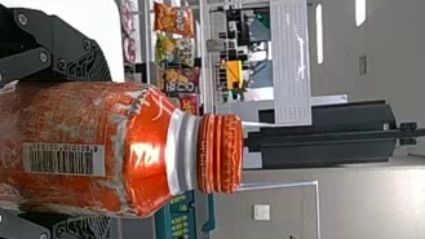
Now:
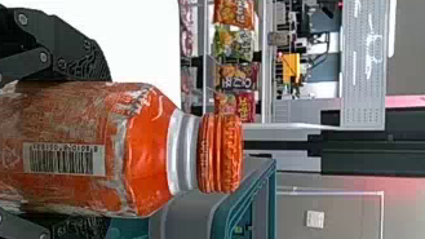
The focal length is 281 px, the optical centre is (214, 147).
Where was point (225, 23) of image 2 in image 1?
[166, 31]
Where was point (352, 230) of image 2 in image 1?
[294, 219]
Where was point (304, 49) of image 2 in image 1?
[245, 57]
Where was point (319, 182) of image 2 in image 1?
[263, 177]
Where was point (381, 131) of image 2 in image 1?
[309, 125]
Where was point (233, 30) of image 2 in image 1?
[175, 38]
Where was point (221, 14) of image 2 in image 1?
[162, 23]
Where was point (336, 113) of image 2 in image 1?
[271, 111]
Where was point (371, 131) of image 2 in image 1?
[301, 126]
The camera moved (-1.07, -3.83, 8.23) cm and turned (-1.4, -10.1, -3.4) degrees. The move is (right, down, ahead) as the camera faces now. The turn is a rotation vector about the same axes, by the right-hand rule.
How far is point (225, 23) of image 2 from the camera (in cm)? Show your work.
Same point in image 1: (166, 31)
Lens distortion: small
Corrected for the turn = (166, 31) rotated by (1.4, 10.1, 3.4) degrees = (223, 23)
Parallax in x = 223 - 225 = -2 px, too small to triangulate
Depth by eye ≈ 143.5 cm
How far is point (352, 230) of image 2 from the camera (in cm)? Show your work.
Same point in image 1: (294, 219)
Lens distortion: small
Corrected for the turn = (294, 219) rotated by (1.4, 10.1, 3.4) degrees = (346, 223)
Parallax in y = 223 - 230 = -7 px, too small to triangulate
Depth by eye ≈ 205.4 cm
